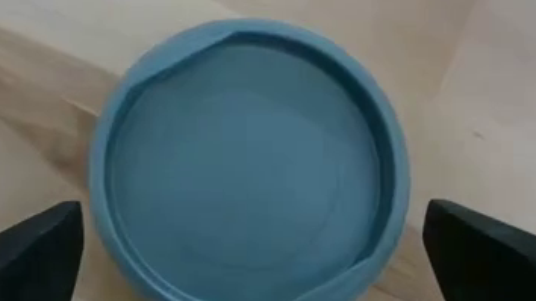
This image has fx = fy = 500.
the blue-grey lid camera distance	11 cm.
hand-cam up/down offset from the gripper axis to the blue-grey lid	1 cm up.
